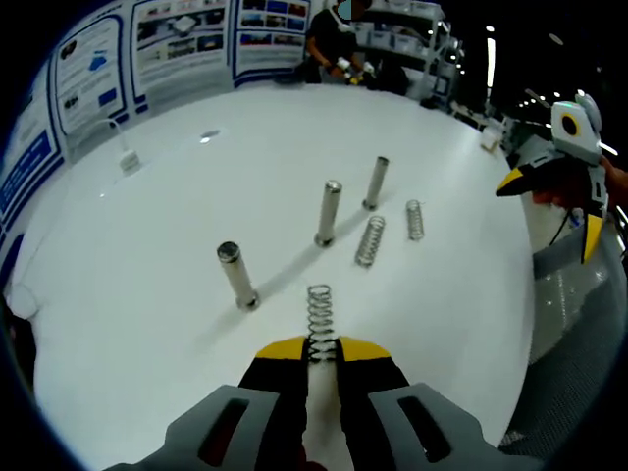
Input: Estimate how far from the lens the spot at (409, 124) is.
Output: Roughly 53.3cm.
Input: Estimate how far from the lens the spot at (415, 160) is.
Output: Roughly 32.6cm.
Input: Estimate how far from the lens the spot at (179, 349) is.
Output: Roughly 10.3cm.
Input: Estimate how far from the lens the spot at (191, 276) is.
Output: Roughly 14.2cm.
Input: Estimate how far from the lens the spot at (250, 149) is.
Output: Roughly 29.0cm.
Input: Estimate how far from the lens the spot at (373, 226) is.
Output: Roughly 19.1cm.
